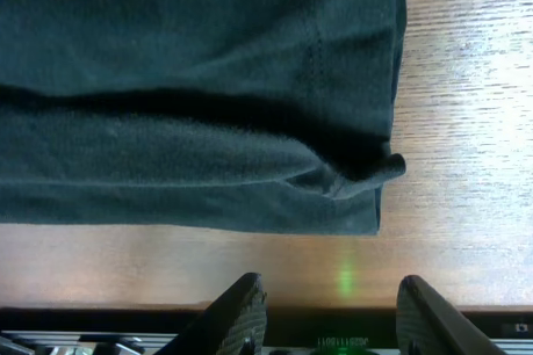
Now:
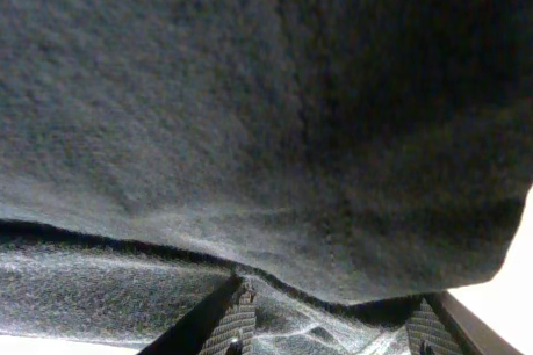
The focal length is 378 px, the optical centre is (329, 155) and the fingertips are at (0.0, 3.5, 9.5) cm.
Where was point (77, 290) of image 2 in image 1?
[150, 150]
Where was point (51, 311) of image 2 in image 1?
[136, 164]
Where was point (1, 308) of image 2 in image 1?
[107, 161]
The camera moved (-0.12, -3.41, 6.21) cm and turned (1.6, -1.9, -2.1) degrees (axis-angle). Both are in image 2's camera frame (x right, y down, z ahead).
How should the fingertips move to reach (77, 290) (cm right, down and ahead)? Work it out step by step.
Same point in image 1: (150, 150)
Lens distortion: small
Without the rotation = (150, 150) rotated by (-1.6, 1.9, 2.1) degrees = (165, 154)
Parallax in y = 154 - 290 = -136 px
Pixels from centre = 154 - 155 = -1 px
Depth = (focal length * move down - pixels from centre * move ahead) / parallax = (378 * (-3.41) - (-1) * 6.21) / (-136) = (-1288.98 - (-6.21)) / (-136) = -1282.77 / (-136) = 9.4 cm
Right of the camera = (x - centre x) * depth / focal length = (77 - 329) * 9.4 / 378 = -6.3 cm
Down from the camera = (y - centre y) * depth / focal length = (290 - 155) * 9.4 / 378 = 3.4 cm
Offset = (right, down, depth) - fingertips = (-6.3, 3.4, 9.4) - (0.0, 3.5, 9.5) = (-6.3, -0.1, -0.1) cm
Between the fingers? no
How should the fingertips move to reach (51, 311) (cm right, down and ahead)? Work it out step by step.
Same point in image 1: (136, 164)
Lens distortion: small
Without the rotation = (136, 164) rotated by (-1.6, 1.9, 2.1) degrees = (151, 168)
Parallax in y = 168 - 311 = -143 px
Pixels from centre = 168 - 155 = 13 px
Depth = (focal length * move down - pixels from centre * move ahead) / parallax = (378 * (-3.41) - 13 * 6.21) / (-143) = (-1288.98 - 80.73) / (-143) = -1369.71 / (-143) = 9.6 cm
Right of the camera = (x - centre x) * depth / focal length = (51 - 329) * 9.6 / 378 = -7.1 cm
Down from the camera = (y - centre y) * depth / focal length = (311 - 155) * 9.6 / 378 = 4.0 cm
Offset = (right, down, depth) - fingertips = (-7.1, 4.0, 9.6) - (0.0, 3.5, 9.5) = (-7.1, 0.5, 0.1) cm
Between the fingers? no
